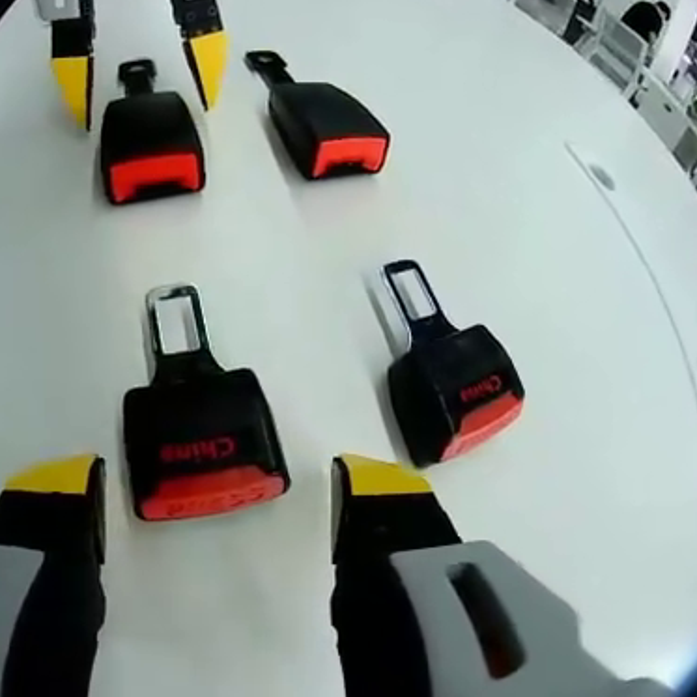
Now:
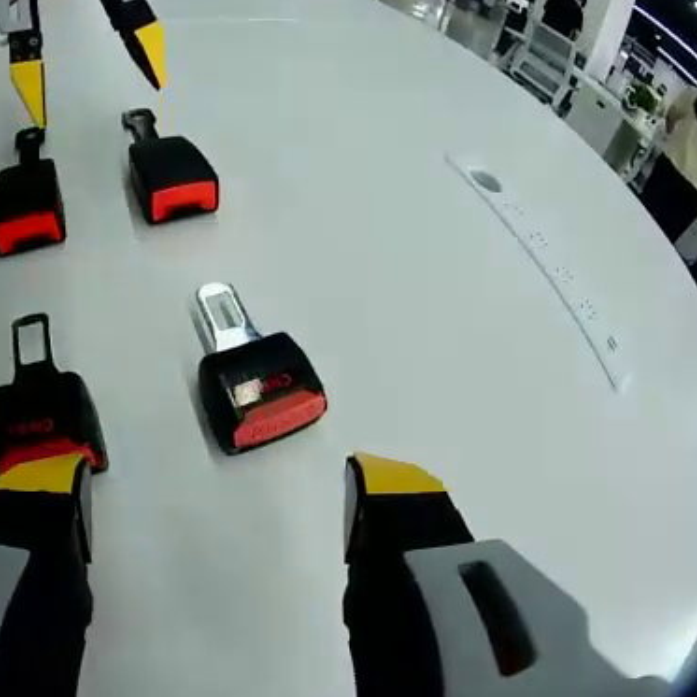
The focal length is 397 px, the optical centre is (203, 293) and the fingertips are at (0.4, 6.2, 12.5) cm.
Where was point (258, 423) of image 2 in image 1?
[469, 435]
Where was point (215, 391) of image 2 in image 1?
[418, 394]
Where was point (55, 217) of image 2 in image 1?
[195, 159]
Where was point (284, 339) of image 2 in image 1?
[484, 333]
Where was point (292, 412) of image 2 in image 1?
[500, 420]
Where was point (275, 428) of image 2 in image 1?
[479, 439]
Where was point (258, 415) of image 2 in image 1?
[469, 425]
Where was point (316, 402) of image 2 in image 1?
[518, 408]
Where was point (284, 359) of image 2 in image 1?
[491, 358]
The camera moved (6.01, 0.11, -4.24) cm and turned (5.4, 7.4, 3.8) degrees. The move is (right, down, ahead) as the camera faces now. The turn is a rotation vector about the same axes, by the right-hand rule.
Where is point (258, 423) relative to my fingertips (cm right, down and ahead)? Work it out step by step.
Match in image 1: (469, 435)
Lens distortion: too large to triangulate
Depth ~ 15.9 cm
Right of the camera ~ 2.3 cm
Down from the camera ~ 5.5 cm
From the fingertips = (right, down, depth) - fingertips = (2.3, 5.5, 15.9) - (0.4, 6.2, 12.5) = (1.9, -0.7, 3.4) cm
Between the fingers? no
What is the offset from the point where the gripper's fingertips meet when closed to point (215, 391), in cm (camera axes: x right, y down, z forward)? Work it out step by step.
Match in image 1: (418, 394)
Lens distortion: too large to triangulate
Depth ~ 17.3 cm
Right of the camera ~ 0.6 cm
Down from the camera ~ 4.4 cm
From the fingertips = (right, down, depth) - fingertips = (0.6, 4.4, 17.3) - (0.4, 6.2, 12.5) = (0.2, -1.8, 4.8) cm
Between the fingers? no
